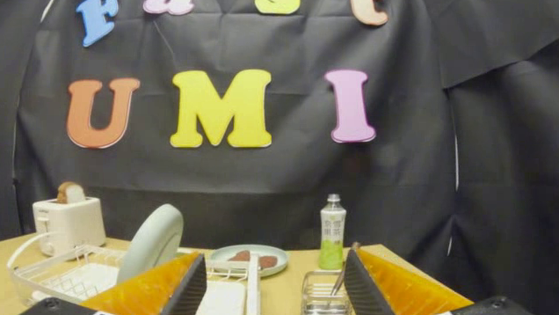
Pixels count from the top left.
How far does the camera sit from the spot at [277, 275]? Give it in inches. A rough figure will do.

23 in.

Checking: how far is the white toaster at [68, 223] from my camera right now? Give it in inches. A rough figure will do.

21 in.

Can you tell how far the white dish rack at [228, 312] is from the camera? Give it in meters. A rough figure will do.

0.39 m.

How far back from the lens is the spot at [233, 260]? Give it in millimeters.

655 mm.

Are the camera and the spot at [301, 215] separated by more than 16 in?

Yes.

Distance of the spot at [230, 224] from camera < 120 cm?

Yes.

